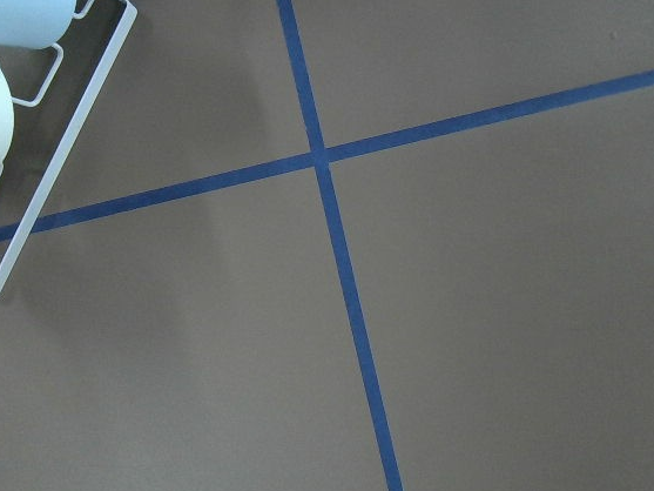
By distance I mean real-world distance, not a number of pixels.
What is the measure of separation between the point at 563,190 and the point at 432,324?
4.93 inches

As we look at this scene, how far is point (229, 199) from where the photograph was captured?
377mm

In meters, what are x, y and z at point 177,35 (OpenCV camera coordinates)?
(-0.102, -0.143, 0.375)

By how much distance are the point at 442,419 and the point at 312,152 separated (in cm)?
20.4

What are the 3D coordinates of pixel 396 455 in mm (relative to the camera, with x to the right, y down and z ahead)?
(48, 146, 377)

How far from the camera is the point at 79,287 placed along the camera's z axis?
38.3cm

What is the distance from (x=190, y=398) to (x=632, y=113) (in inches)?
14.06

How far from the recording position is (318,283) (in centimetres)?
37.6

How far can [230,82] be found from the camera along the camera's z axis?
14.76 inches

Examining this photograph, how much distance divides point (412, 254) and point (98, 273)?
0.220m

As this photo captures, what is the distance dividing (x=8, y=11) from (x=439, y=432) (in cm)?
35.3

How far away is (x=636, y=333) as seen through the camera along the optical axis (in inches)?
14.48

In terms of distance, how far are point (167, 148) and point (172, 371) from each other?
156 mm

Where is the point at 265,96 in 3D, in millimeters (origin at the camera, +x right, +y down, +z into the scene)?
(-42, -101, 374)

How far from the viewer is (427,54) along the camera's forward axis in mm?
369

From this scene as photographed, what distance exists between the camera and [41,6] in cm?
27.4

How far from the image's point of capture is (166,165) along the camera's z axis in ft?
1.241

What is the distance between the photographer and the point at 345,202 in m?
0.374
